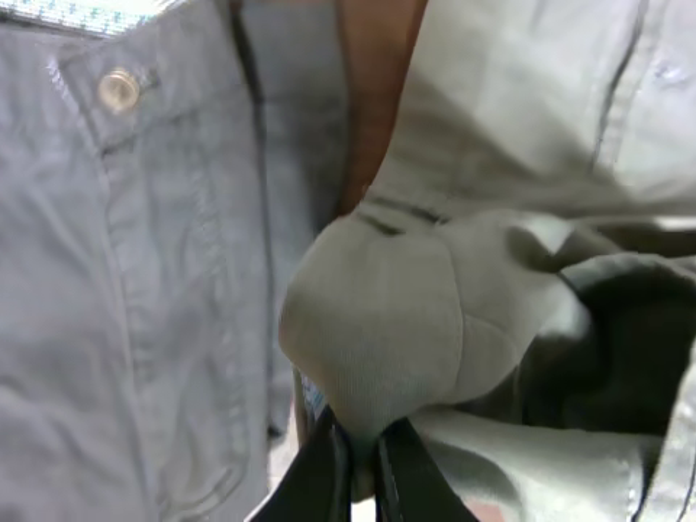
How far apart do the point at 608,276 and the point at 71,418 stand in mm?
239

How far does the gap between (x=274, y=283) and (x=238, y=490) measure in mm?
91

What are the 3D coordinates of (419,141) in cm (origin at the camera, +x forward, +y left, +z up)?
(24.2, -3.7, 6.2)

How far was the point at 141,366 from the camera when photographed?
0.198 metres

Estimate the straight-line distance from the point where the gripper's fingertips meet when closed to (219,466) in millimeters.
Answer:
132

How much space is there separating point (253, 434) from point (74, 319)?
90 mm

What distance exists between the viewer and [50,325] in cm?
20.1

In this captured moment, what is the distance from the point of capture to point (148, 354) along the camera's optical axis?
0.649ft

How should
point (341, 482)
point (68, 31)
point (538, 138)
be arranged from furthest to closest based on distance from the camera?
point (538, 138)
point (68, 31)
point (341, 482)

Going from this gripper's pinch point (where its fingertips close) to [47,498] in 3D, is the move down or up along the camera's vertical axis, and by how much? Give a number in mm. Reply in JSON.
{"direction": "down", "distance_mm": 64}

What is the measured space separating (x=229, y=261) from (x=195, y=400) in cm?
6.0

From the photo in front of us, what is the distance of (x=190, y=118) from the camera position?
19.4cm

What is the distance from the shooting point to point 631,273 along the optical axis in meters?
0.205

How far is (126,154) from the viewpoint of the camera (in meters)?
0.190

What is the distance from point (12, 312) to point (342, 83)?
0.576 ft

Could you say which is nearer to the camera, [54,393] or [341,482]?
[341,482]

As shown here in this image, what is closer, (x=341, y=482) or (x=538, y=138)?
(x=341, y=482)

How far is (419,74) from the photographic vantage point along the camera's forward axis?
9.45 inches

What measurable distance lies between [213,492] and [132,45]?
0.615 feet

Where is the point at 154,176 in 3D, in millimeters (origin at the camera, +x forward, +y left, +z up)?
(191, 77, 34)

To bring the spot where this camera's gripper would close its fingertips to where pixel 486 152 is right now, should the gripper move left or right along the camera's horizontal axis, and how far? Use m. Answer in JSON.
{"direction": "right", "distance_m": 0.069}

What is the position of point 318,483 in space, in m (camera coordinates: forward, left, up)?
(0.063, 0.004, -0.030)

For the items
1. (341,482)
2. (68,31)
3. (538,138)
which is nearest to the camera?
(341,482)

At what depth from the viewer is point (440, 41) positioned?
240mm

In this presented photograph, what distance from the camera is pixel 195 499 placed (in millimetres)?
203

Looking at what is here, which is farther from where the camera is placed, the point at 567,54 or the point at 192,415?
the point at 567,54

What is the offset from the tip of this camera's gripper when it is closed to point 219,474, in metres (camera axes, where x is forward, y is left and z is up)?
(0.107, 0.057, -0.058)
